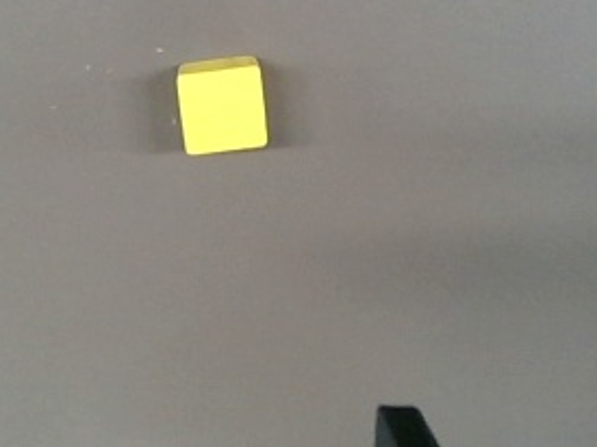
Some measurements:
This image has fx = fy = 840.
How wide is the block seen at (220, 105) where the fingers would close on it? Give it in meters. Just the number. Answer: 0.050
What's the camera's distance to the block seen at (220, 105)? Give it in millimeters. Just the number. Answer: 478
